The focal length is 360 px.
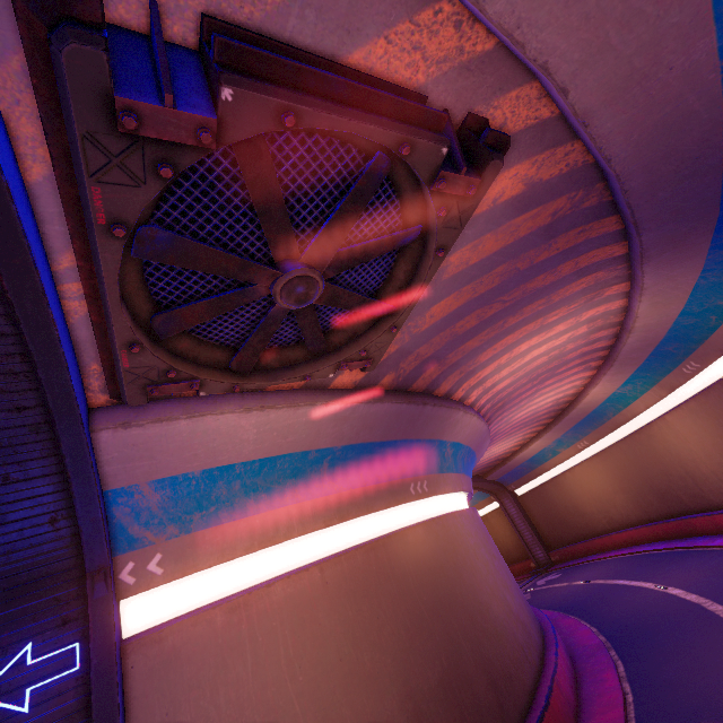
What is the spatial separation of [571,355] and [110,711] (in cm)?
2151

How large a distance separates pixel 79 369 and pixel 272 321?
3.65 meters

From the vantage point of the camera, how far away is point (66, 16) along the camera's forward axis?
291 cm

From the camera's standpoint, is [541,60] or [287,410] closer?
[541,60]

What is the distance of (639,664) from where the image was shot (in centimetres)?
1422

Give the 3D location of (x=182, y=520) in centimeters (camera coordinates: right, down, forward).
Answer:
(-425, 377, 859)

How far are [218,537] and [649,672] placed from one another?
16.6 m

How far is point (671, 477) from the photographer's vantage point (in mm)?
26281

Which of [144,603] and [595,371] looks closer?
[144,603]

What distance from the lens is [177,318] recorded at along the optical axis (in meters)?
5.92

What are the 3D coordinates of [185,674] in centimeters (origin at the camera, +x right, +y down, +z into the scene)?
(-369, 659, 760)

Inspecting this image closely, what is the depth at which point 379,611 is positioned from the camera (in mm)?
10422

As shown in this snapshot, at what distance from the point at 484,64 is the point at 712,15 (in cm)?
262

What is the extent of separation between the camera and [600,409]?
2838cm

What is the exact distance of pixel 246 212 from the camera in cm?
518

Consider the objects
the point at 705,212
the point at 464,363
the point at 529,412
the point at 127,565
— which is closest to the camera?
the point at 127,565

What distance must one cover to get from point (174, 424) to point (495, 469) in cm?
4128

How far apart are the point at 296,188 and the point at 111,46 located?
2336 millimetres

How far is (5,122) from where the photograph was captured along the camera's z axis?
3.85m

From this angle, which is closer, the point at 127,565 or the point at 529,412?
the point at 127,565

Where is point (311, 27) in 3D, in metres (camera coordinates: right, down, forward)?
(-0.57, -3.78, 4.09)

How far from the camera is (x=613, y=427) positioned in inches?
1153

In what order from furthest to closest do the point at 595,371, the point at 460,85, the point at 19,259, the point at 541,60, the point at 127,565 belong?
the point at 595,371 > the point at 127,565 > the point at 460,85 > the point at 541,60 > the point at 19,259
